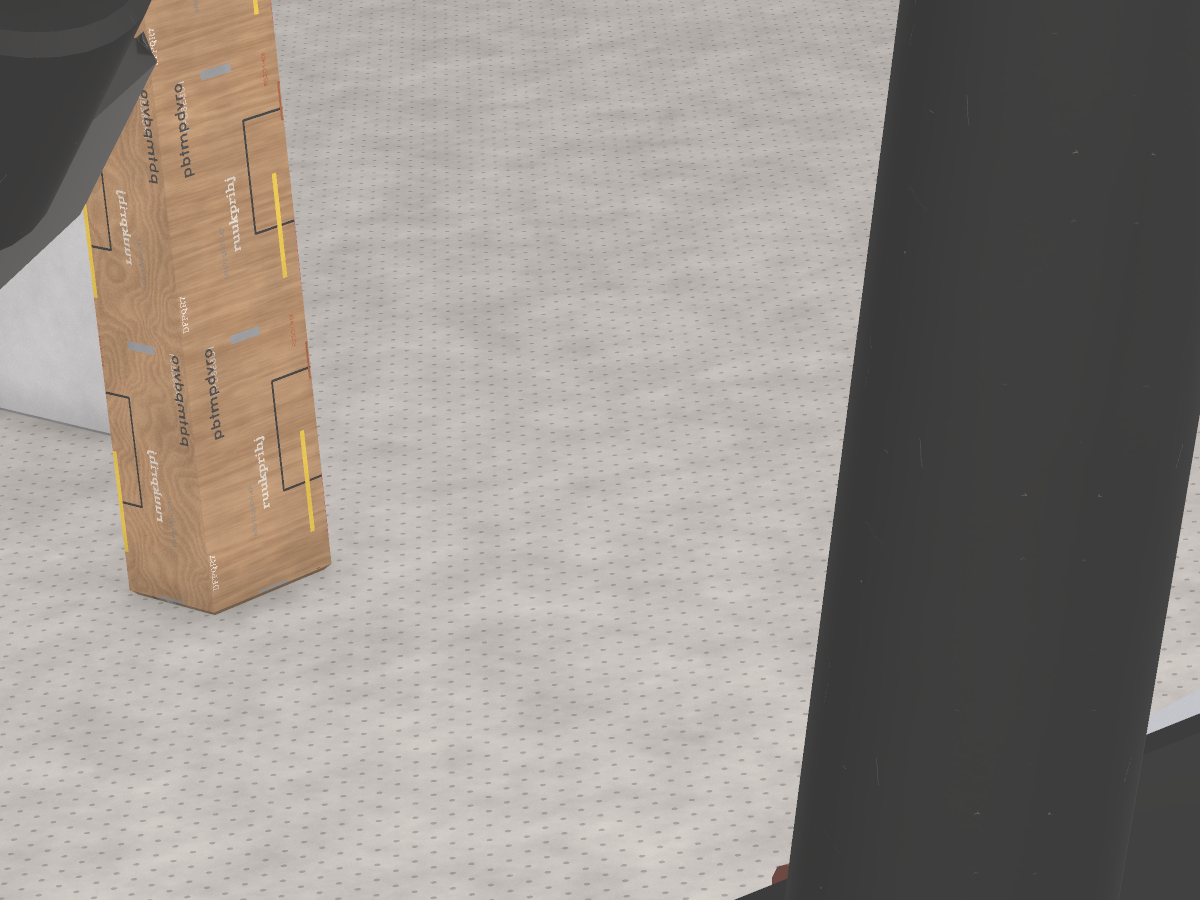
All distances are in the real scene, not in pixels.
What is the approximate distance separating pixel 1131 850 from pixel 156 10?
86.59 inches

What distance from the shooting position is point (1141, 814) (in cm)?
102.8

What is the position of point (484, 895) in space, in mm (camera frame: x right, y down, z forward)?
(-69, 266, 2785)

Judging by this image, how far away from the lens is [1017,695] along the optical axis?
25.60 inches

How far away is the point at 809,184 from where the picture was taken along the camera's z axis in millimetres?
4244

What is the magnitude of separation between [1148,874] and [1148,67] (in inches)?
17.82

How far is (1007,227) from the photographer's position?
0.62m

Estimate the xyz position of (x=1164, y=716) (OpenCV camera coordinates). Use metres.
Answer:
(0.165, 0.078, 1.362)

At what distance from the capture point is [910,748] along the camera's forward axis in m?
0.66

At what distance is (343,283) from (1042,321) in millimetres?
3453

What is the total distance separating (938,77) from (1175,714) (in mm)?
765

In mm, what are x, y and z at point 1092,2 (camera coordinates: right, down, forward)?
(64, -58, 603)

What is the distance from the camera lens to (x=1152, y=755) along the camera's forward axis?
1.03 m

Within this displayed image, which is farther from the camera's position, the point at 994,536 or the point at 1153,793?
the point at 1153,793

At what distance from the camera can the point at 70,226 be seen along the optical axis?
11.991 feet

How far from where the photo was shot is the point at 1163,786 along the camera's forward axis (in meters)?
1.03

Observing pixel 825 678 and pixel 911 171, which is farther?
pixel 825 678

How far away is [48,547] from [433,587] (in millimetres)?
329

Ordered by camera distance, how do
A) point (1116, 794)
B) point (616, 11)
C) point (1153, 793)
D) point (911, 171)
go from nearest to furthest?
point (911, 171), point (1116, 794), point (1153, 793), point (616, 11)

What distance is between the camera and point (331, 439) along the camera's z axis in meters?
3.65

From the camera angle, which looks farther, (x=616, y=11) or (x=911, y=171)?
(x=616, y=11)

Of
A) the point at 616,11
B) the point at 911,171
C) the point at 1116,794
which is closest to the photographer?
the point at 911,171

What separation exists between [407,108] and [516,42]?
0.877ft
